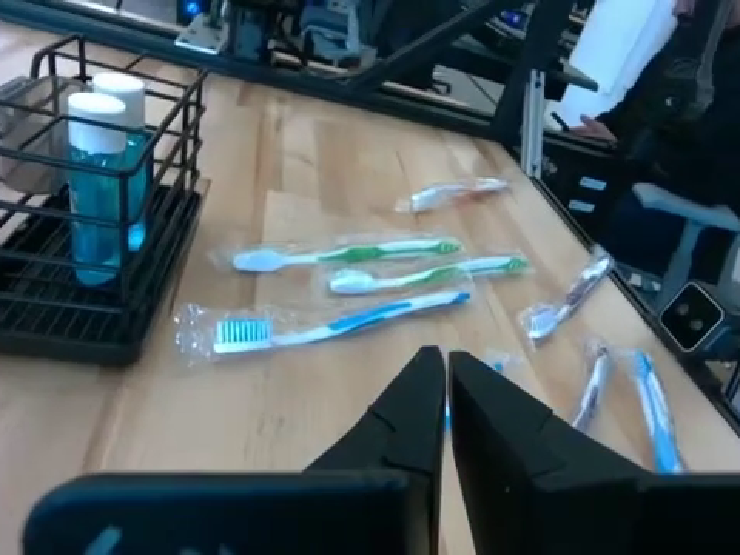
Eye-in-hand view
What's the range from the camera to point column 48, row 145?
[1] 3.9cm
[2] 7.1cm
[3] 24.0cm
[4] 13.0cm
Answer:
[3]
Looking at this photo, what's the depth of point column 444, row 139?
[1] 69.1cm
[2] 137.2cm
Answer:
[1]
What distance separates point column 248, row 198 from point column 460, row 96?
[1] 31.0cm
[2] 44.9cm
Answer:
[2]
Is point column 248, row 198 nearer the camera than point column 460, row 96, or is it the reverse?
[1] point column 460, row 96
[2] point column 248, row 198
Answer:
[2]
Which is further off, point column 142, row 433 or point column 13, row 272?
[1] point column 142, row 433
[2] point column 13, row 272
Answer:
[2]
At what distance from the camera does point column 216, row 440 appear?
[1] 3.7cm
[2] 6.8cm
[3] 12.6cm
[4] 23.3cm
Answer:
[4]
